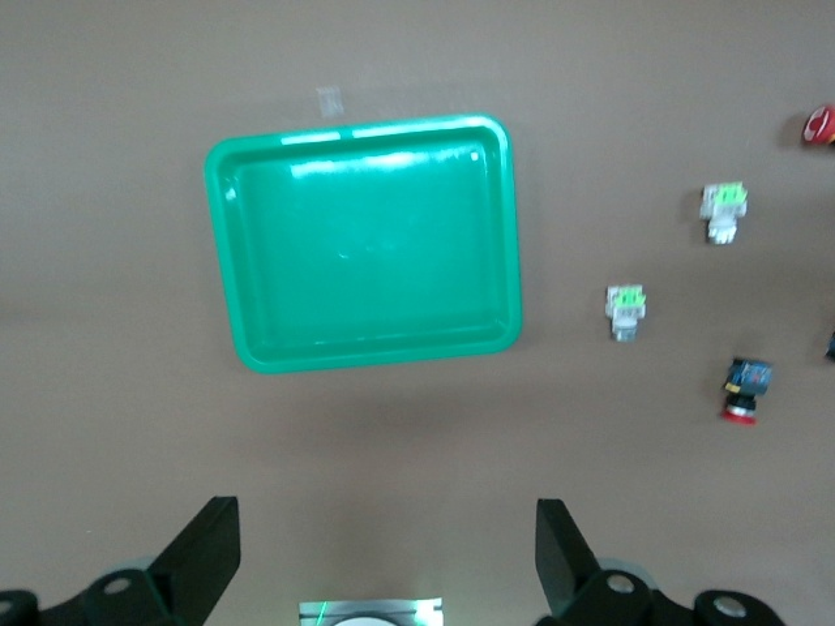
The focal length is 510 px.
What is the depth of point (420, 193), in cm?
57.1
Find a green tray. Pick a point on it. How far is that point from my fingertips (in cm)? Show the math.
Where the fingertips would meet: pixel (389, 509), depth ≈ 16.4 cm
Green tray: pixel (372, 241), depth ≈ 58.3 cm
Ahead = object depth − fingertip depth = 58.3 − 16.4 = 41.9 cm
Right of the fingertips ≈ -4.6 cm
Down from the fingertips ≈ -15.1 cm
Straight-line distance = √(ahead² + right² + down²) = √(41.9² + (-4.6)² + (-15.1)²) = 44.8 cm
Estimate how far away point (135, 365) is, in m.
0.62
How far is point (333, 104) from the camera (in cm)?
55.2
